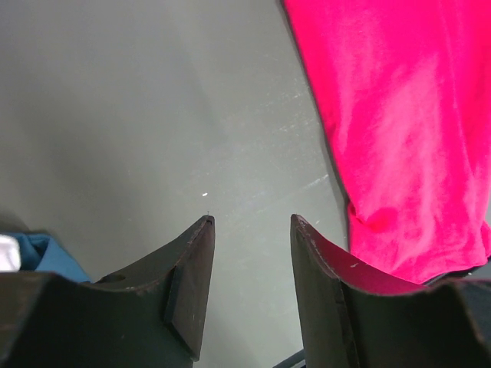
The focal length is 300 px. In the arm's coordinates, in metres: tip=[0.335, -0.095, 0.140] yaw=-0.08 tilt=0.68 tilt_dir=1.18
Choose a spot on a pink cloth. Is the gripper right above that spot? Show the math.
Pink cloth: pixel (400, 69)
Where the gripper would land: (218, 175)
Error right in the image: about 0.165 m
Error up in the image: about 0.092 m
Image right, in the arm's axes = (cos(yaw), sin(yaw)) = (cos(-0.08), sin(-0.08)) = (0.997, -0.080)
Image up, in the arm's axes = (-sin(yaw), cos(yaw)) = (0.080, 0.997)
Move = error right * image right + error up * image up = 0.165 * (0.997, -0.080) + 0.092 * (0.080, 0.997) = (0.172, 0.079) m
New position = tip + move = (0.335, -0.095) + (0.172, 0.079) = (0.507, -0.016) m
Distance to move = sqrt(0.172^2 + 0.079^2) = 0.189 m
Lined up (within 0.02 m)? 0.189 >= 0.02, so no
